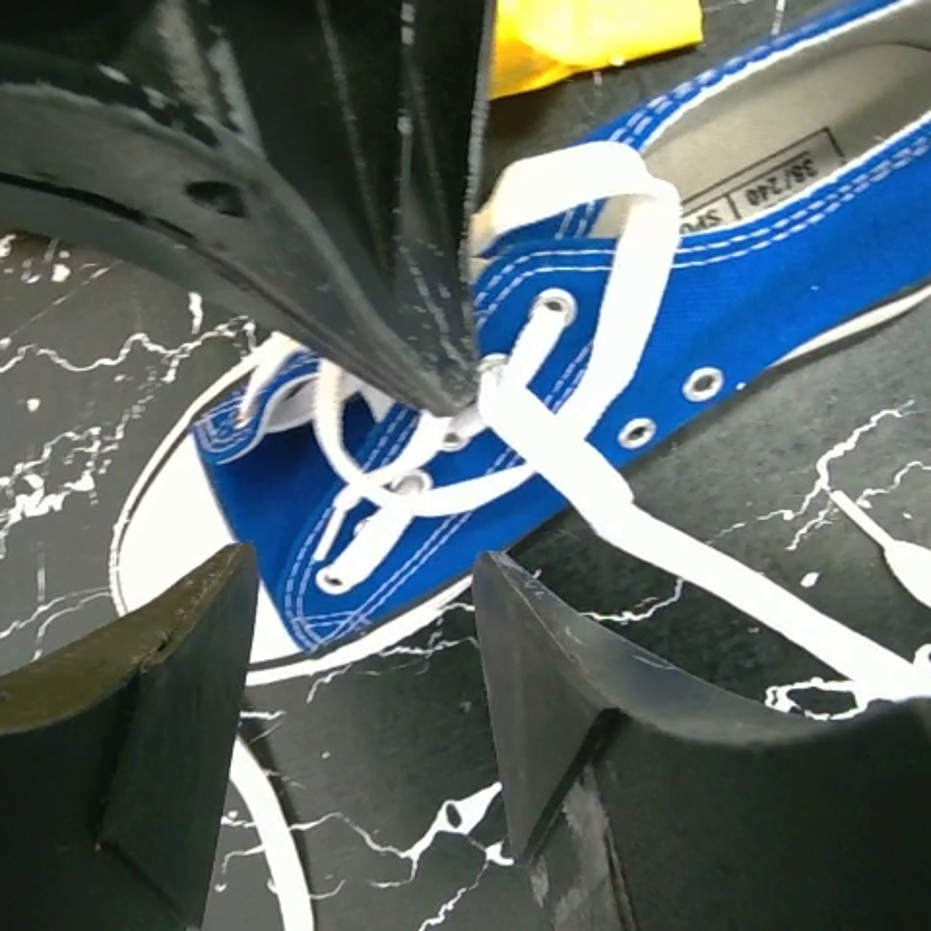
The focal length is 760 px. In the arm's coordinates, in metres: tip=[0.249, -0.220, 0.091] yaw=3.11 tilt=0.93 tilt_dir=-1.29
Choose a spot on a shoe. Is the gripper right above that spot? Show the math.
Shoe: at (763, 214)
Going straight down, the gripper lands at: (421, 553)
Gap right in the picture: about 0.072 m
Gap up in the picture: about 0.068 m
Picture right, in the arm's axes = (cos(yaw), sin(yaw)) = (cos(3.11), sin(3.11)) = (-1.000, 0.032)
Picture up, in the arm's axes = (-sin(yaw), cos(yaw)) = (-0.032, -1.000)
Move = gap right * picture right + gap up * picture up = 0.072 * (-1.000, 0.032) + 0.068 * (-0.032, -1.000) = (-0.074, -0.066) m
New position = tip + move = (0.249, -0.220) + (-0.074, -0.066) = (0.175, -0.286) m
Length of the move = sqrt((-0.074)^2 + (-0.066)^2) = 0.099 m
Lined up (within 0.02 m)? 0.099 >= 0.02, so no
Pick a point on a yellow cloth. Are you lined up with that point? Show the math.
Yellow cloth: at (551, 39)
Going straight down, the gripper lands at: (421, 553)
Gap right in the picture: about 0.027 m
Gap up in the picture: about 0.131 m
Picture right, in the arm's axes = (cos(yaw), sin(yaw)) = (cos(3.11), sin(3.11)) = (-1.000, 0.032)
Picture up, in the arm's axes = (-sin(yaw), cos(yaw)) = (-0.032, -1.000)
Move = gap right * picture right + gap up * picture up = 0.027 * (-1.000, 0.032) + 0.131 * (-0.032, -1.000) = (-0.031, -0.130) m
New position = tip + move = (0.249, -0.220) + (-0.031, -0.130) = (0.218, -0.350) m
Length of the move = sqrt((-0.031)^2 + (-0.130)^2) = 0.134 m
Lined up (within 0.02 m)? 0.134 >= 0.02, so no
